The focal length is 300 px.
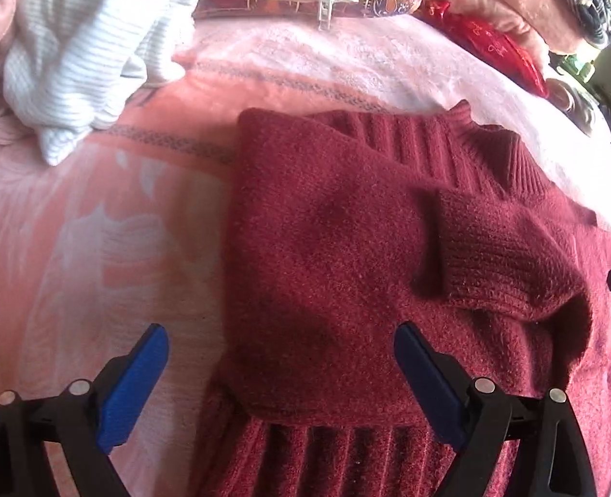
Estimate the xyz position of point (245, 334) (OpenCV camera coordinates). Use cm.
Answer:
(-2.6, 3.8, 12.4)

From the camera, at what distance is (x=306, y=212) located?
15.2 centimetres

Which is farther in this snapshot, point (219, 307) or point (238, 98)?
point (238, 98)

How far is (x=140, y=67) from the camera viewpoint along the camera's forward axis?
7.11 inches

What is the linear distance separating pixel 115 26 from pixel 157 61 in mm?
71

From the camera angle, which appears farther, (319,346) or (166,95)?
(166,95)

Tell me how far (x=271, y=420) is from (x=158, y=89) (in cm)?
27.4

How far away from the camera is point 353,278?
14.0 cm

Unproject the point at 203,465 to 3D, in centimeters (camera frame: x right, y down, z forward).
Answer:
(-4.6, 10.4, 10.7)

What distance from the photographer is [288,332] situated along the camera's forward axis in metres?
0.124

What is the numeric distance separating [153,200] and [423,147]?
204mm

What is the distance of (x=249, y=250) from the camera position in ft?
0.447

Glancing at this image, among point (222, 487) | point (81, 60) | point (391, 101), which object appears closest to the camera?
point (222, 487)

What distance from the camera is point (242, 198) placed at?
149 mm

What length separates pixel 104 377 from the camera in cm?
6.8

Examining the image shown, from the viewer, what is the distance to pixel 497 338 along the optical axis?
0.146 meters

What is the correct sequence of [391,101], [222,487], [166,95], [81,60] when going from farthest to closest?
[391,101], [166,95], [81,60], [222,487]

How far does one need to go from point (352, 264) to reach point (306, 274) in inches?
0.93

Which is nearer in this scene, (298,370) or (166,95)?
(298,370)

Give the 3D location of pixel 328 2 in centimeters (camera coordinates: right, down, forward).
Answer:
(2.7, -22.1, 19.9)

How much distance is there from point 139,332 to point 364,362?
0.115m

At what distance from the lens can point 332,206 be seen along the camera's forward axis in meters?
0.156

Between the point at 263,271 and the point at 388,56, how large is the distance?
12.94 inches
